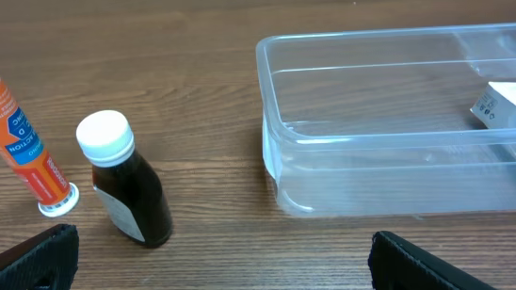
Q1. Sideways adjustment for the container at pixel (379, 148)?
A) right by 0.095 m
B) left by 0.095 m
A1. A

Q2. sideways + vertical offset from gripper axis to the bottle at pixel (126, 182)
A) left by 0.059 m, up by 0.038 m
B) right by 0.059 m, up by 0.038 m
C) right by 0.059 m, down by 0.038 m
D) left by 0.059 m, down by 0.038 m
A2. D

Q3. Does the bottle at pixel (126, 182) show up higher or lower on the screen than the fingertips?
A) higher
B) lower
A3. A

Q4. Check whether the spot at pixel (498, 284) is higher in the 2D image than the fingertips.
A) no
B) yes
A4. A

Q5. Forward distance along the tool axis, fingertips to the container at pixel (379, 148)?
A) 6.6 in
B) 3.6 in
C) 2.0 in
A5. B

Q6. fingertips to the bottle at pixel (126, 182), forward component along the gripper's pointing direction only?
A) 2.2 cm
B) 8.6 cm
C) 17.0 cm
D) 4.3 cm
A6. B

